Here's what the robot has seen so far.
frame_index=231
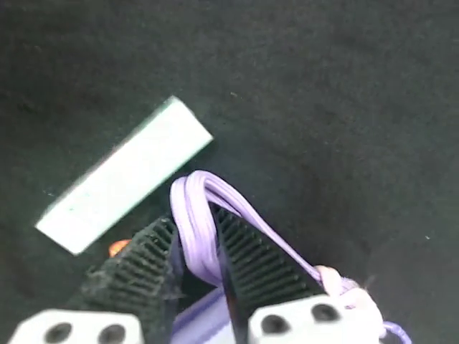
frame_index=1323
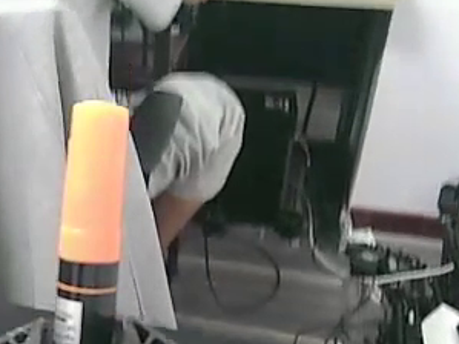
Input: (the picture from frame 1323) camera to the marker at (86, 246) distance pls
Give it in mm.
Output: around 125 millimetres
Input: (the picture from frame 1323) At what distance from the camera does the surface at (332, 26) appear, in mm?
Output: around 1474 millimetres
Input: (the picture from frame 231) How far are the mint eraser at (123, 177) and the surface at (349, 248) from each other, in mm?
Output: around 108 millimetres
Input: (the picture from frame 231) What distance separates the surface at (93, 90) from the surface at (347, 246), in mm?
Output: around 128 millimetres
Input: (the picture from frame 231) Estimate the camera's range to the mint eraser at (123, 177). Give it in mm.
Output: around 117 millimetres
